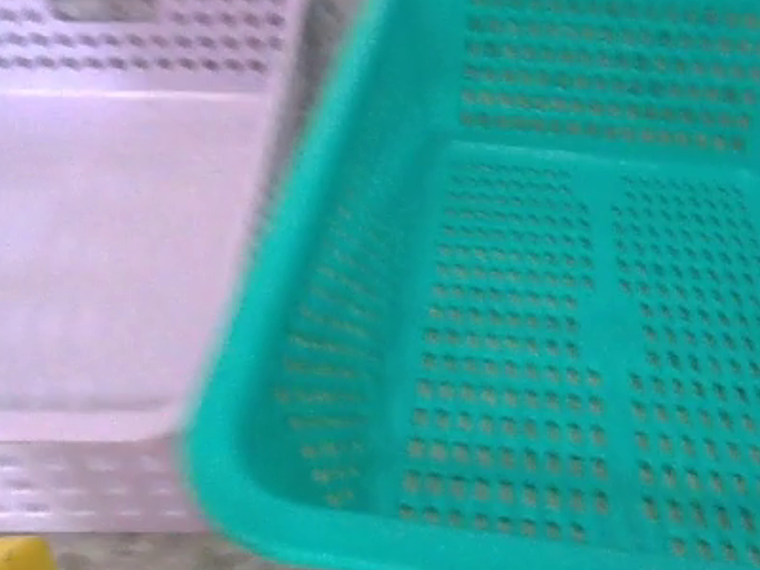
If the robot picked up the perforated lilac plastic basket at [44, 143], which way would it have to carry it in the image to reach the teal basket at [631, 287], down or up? down
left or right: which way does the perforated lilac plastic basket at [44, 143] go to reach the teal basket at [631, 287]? right
